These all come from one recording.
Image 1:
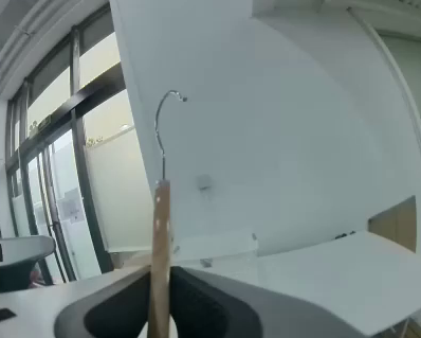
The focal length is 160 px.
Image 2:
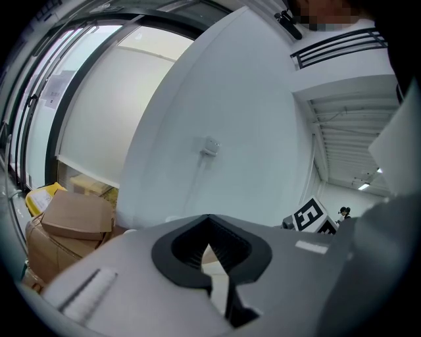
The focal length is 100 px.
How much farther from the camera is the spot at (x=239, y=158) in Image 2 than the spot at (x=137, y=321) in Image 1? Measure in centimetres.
56.8
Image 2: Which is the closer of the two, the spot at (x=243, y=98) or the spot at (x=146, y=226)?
spot at (x=146, y=226)
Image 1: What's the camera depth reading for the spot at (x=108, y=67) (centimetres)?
168.2
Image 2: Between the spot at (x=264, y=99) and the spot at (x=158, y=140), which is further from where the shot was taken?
spot at (x=264, y=99)
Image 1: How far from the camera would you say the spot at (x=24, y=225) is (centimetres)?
150.2
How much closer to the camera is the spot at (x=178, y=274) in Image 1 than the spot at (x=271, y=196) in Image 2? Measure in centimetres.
75.3
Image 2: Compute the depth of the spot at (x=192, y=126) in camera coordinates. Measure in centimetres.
48.6
